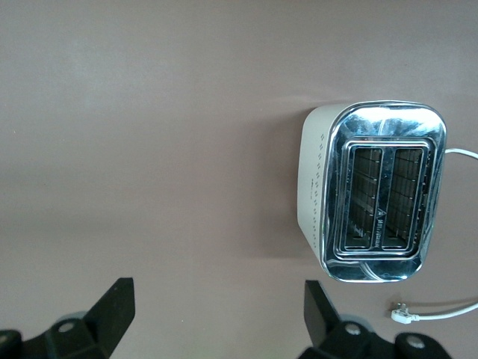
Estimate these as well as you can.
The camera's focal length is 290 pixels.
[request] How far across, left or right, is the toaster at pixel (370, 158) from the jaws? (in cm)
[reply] right: 18.6 cm
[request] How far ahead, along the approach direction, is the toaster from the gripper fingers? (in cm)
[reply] 22.6 cm
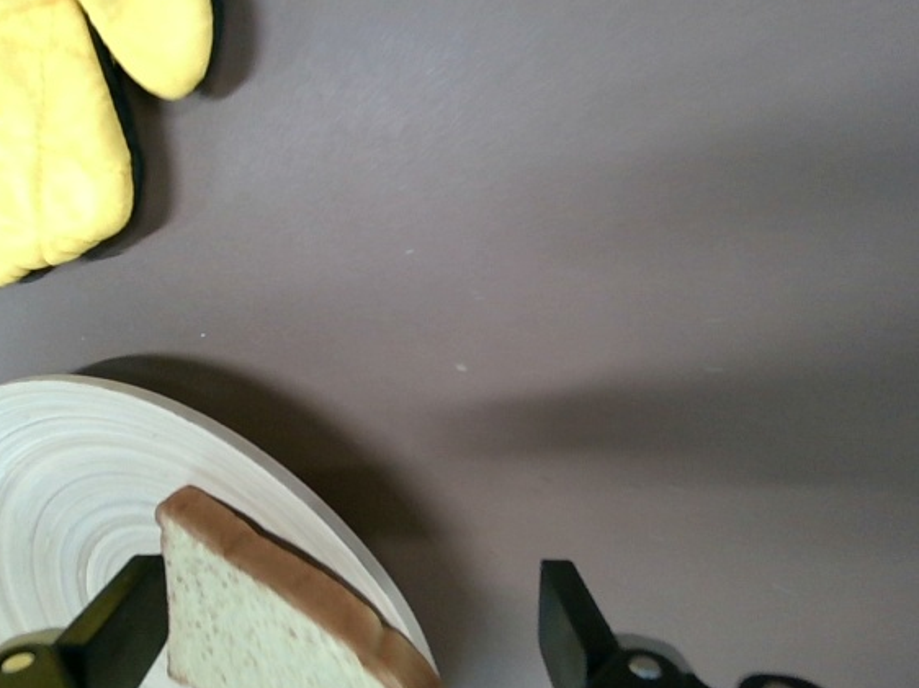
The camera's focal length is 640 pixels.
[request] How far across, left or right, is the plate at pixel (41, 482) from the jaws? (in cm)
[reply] left: 16.0 cm
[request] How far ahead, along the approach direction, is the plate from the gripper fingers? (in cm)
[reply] 13.8 cm
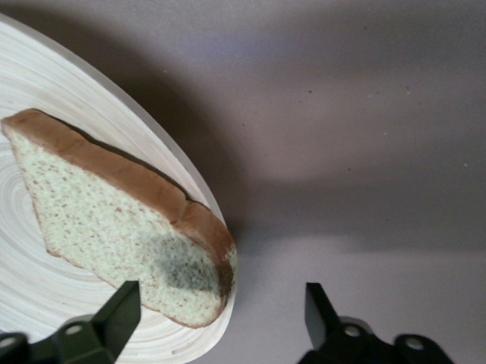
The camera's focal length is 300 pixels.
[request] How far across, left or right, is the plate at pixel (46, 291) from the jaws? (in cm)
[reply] left: 17.0 cm
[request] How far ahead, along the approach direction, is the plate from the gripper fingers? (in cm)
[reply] 10.0 cm
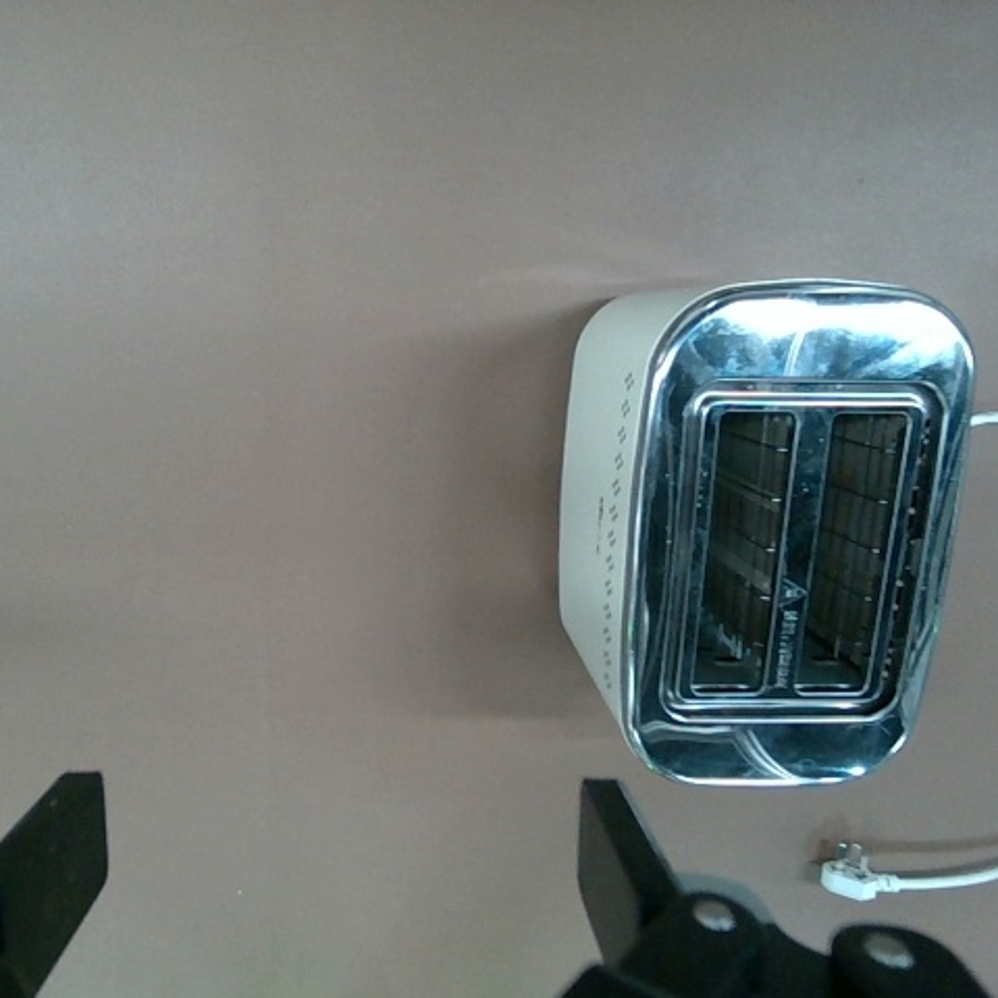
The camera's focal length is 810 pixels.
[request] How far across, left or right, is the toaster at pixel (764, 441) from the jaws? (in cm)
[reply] right: 18.6 cm
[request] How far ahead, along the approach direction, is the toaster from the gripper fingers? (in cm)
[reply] 22.5 cm
